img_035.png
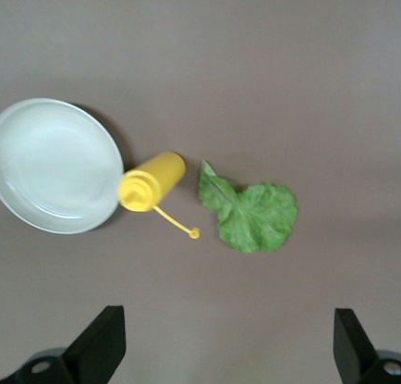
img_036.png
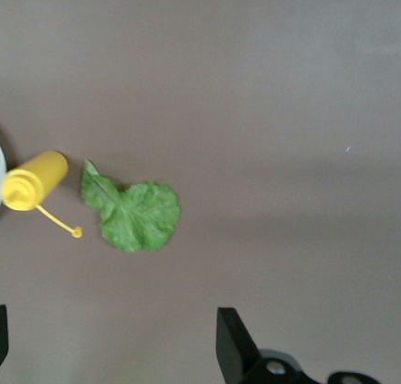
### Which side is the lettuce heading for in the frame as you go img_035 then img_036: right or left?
left

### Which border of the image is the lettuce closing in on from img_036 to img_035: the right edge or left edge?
right edge

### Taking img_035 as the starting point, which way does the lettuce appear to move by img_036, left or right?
left

